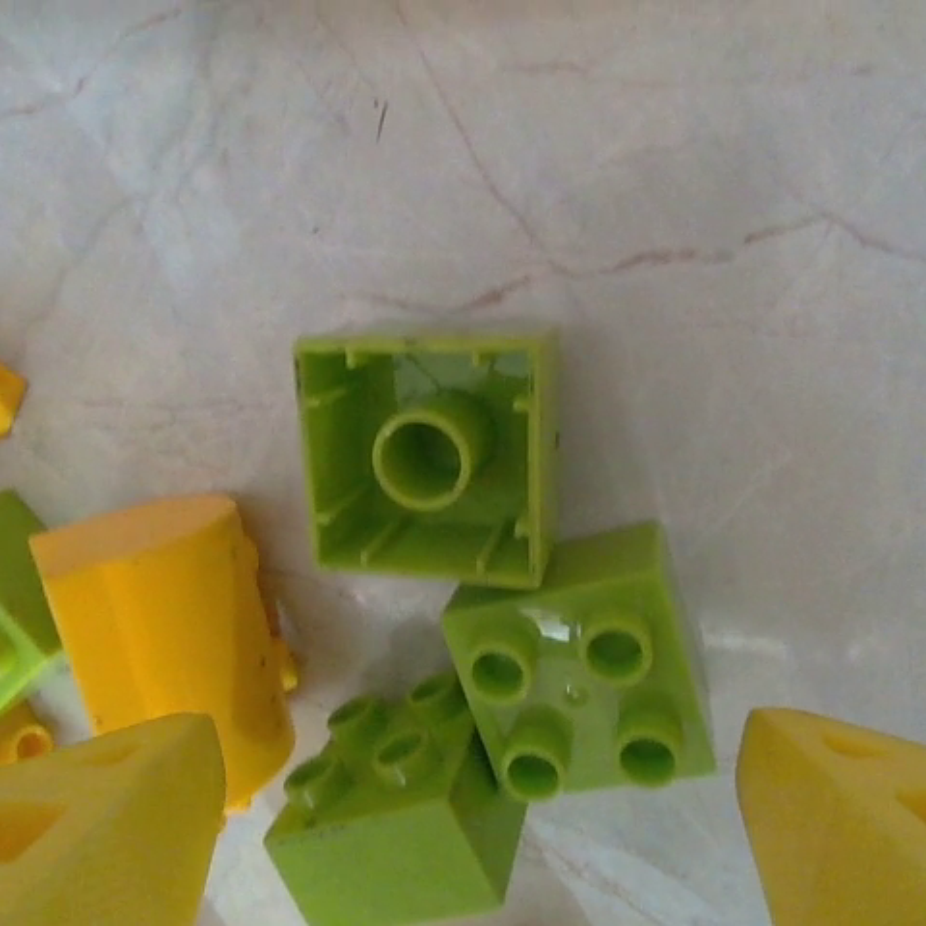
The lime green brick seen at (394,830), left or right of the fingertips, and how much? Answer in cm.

1.1 cm left

